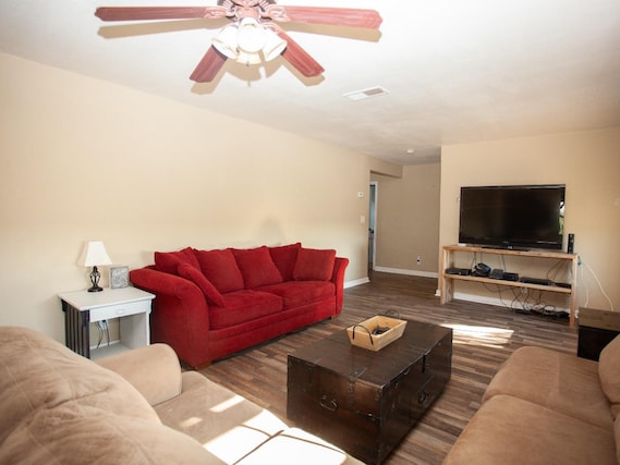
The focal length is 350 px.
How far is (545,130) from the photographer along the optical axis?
440cm

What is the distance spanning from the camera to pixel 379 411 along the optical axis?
173 centimetres

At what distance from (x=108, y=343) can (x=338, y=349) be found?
2376 mm

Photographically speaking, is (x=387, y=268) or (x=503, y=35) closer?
(x=503, y=35)

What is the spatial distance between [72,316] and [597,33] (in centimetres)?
423

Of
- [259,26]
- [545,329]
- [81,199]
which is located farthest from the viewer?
[545,329]

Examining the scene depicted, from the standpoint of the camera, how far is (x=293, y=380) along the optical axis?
2.06 metres

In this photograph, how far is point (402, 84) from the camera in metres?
2.99

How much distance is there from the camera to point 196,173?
389 centimetres

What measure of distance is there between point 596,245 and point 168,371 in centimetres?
519

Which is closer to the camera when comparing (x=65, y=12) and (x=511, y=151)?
(x=65, y=12)

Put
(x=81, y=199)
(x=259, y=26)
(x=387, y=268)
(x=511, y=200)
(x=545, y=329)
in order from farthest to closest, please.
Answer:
(x=387, y=268), (x=511, y=200), (x=545, y=329), (x=81, y=199), (x=259, y=26)

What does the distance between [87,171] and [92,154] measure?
0.52ft

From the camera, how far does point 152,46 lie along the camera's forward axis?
245 cm

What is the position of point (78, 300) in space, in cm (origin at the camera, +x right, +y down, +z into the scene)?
(-180, 53, 276)

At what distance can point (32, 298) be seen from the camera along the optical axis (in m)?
2.85

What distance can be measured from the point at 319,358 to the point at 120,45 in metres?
2.50

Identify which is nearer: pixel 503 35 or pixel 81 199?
pixel 503 35

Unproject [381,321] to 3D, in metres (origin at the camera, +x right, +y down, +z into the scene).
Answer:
(0.52, 0.65, 2.49)

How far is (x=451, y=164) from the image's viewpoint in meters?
5.46

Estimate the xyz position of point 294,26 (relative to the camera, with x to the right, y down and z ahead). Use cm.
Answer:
(-9, -127, 213)

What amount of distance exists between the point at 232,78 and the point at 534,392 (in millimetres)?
3045

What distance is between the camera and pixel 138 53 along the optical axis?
2582mm
